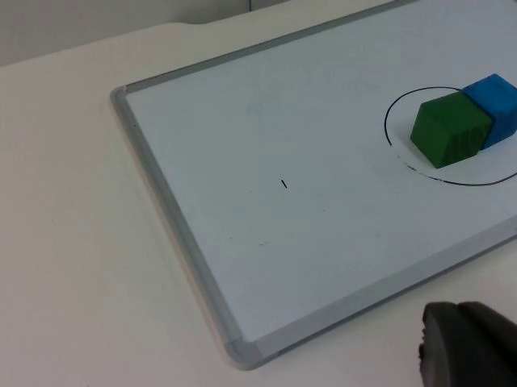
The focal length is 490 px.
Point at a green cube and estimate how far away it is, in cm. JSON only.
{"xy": [451, 129], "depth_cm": 47.2}
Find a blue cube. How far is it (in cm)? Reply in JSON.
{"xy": [493, 93], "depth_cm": 49.9}
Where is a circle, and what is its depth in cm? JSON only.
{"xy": [487, 168], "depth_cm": 50.4}
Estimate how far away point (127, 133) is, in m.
0.566
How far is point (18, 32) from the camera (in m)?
0.648
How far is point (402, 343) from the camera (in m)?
0.395
